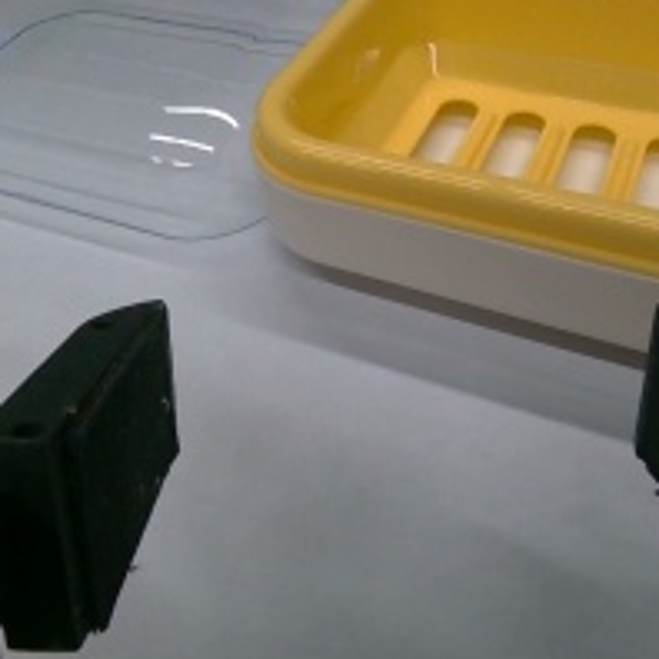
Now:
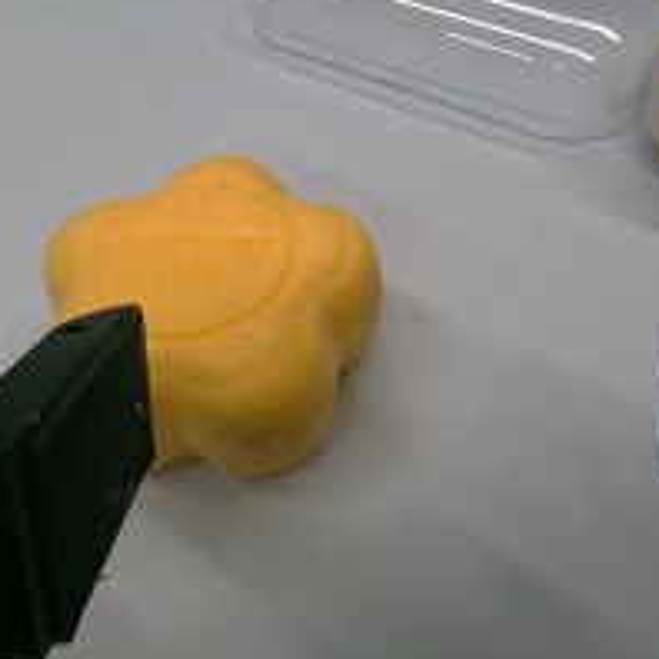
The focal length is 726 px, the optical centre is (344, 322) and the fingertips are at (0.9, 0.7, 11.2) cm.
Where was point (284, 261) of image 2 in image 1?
out of view
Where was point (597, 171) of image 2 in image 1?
[229, 271]
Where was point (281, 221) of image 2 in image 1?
out of view
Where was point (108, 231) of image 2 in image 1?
out of view
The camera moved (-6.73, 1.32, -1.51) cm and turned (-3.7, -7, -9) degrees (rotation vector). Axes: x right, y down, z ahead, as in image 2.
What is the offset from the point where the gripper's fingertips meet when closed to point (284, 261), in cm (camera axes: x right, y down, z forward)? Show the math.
In image 1: out of view, so can't triangulate
Depth by eye ~ 12.5 cm
Right of the camera = (x - centre x) * depth / focal length = (284 - 344) * 12.5 / 726 = -1.0 cm
Down from the camera = (y - centre y) * depth / focal length = (261 - 322) * 12.5 / 726 = -1.1 cm
From the fingertips = (right, down, depth) - fingertips = (-1.0, -1.1, 12.5) - (0.9, 0.7, 11.2) = (-1.9, -1.8, 1.3) cm
Would the fingertips close on that exact spot? no
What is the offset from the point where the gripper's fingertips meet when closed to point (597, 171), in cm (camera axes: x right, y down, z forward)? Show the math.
In image 1: (229, 271)
Lens distortion: small
Without the rotation = (229, 271) rotated by (3.7, 7, 9) degrees = (331, 214)
Disparity in x = 331 - 597 = -266 px
Pixels from centre = 331 - 344 = -13 px
Depth = (focal length * move right - pixels from centre * move ahead) / disparity = (726 * (-6.73) - (-13) * (-1.51)) / (-266) = (-4885.98 - 19.63) / (-266) = -4905.61 / (-266) = 18.4 cm
Right of the camera = (x - centre x) * depth / focal length = (597 - 344) * 18.4 / 726 = 6.4 cm
Down from the camera = (y - centre y) * depth / focal length = (171 - 322) * 18.4 / 726 = -3.8 cm
From the fingertips = (right, down, depth) - fingertips = (6.4, -3.8, 18.4) - (0.9, 0.7, 11.2) = (5.5, -4.5, 7.2) cm
Would the fingertips close on that exact spot? no
